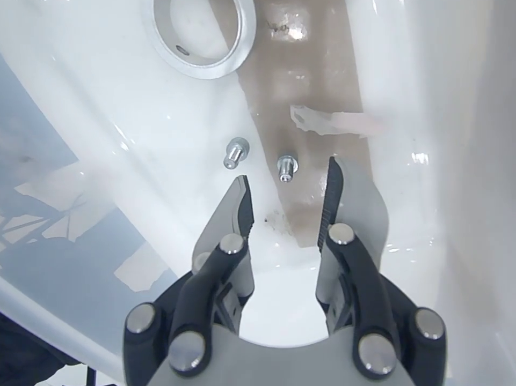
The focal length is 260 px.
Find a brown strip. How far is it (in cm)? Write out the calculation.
Pixel: (303, 67)
Edge pixels: (238, 76), (351, 34)
Apparent size = sqrt((351 - 238)**2 + (76 - 34)**2) = 121 px
True size ~ 5.8 cm
Depth = focal length * true size / apparent size = 260 * 5.8 / 121 = 12.5 cm
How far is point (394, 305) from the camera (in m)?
0.075
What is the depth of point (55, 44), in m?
0.125
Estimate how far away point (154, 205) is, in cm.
18.6
